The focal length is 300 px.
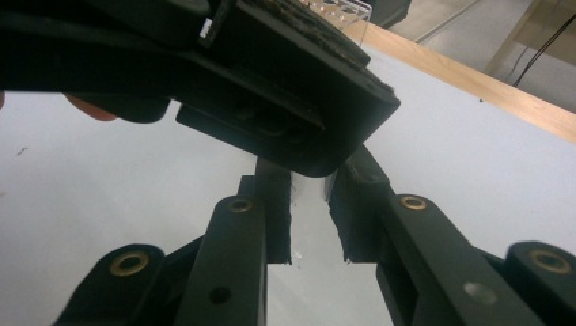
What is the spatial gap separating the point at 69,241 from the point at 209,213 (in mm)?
90

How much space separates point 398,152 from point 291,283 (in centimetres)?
15.3

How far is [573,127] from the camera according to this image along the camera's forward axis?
0.346m

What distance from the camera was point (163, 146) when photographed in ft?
0.816

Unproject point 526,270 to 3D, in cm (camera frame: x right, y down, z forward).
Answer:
(5.2, 2.4, 6.4)

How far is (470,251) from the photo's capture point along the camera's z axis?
0.218ft

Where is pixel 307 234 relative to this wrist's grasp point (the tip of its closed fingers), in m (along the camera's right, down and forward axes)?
(0.005, 0.044, 0.097)

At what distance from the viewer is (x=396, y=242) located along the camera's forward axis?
0.255 ft

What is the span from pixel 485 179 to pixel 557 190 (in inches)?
2.46

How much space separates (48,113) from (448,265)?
1.062 feet

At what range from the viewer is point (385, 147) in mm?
270

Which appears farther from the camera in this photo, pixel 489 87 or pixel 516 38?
pixel 516 38

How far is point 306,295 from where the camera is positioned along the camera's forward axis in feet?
0.604

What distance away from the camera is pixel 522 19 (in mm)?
1160

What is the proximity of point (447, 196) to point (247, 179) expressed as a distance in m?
0.199

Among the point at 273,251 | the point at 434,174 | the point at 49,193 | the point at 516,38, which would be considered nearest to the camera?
the point at 273,251

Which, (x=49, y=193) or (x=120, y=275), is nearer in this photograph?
(x=120, y=275)

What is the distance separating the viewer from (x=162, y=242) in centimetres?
19.7

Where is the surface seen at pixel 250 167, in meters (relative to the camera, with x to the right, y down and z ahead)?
(-0.030, 0.004, 0.243)

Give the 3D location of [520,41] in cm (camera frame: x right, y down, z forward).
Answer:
(94.2, -49.1, 118.4)

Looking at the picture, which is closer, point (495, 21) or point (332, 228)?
point (332, 228)

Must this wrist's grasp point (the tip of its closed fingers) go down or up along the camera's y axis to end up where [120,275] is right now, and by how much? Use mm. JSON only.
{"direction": "down", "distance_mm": 18}

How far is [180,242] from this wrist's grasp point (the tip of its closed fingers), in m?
0.127

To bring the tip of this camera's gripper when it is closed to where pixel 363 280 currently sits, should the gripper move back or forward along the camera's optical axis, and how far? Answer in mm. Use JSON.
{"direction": "forward", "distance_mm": 80}

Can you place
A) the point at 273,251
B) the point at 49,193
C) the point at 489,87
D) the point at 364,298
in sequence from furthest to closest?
1. the point at 489,87
2. the point at 49,193
3. the point at 364,298
4. the point at 273,251

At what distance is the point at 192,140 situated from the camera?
255 mm
